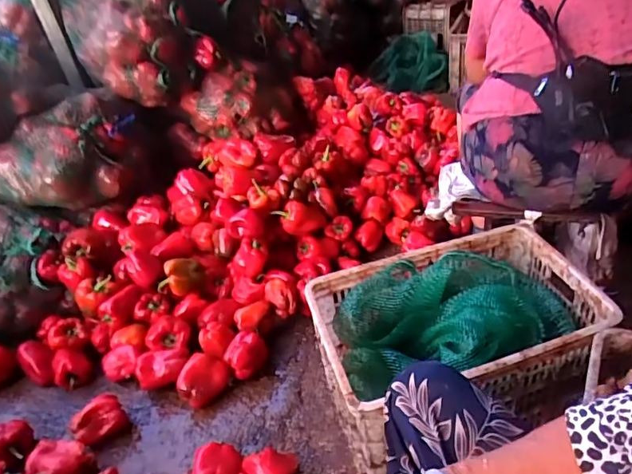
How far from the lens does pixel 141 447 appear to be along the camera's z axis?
110.9 cm

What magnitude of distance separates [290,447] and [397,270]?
438 mm

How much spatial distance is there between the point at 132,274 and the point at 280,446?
1.896 ft

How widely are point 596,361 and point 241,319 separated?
2.774 ft

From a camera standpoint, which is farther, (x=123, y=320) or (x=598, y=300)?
(x=123, y=320)

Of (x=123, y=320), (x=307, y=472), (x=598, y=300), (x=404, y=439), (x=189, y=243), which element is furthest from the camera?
(x=189, y=243)

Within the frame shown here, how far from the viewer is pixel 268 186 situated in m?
1.447

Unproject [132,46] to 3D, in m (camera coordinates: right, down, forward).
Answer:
(-0.474, -0.498, 1.520)

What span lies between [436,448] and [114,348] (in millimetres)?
996

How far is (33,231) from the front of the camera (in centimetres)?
145.5

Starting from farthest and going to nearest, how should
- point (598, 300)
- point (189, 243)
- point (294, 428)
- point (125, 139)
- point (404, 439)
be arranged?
point (125, 139) → point (189, 243) → point (294, 428) → point (598, 300) → point (404, 439)

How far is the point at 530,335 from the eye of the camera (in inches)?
33.46

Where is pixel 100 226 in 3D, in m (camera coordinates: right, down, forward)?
(-0.611, -0.018, 1.589)

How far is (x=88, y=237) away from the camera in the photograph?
1467 millimetres

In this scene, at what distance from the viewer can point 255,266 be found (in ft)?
4.482

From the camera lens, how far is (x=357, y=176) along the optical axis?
1702mm

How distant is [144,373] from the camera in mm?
1180

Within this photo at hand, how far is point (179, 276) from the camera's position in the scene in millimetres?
1346

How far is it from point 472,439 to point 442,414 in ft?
0.131

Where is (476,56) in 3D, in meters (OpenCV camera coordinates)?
(0.367, -0.402, 1.142)

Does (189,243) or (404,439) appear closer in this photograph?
(404,439)

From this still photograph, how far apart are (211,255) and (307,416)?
1.824 feet

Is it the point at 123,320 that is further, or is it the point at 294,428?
the point at 123,320
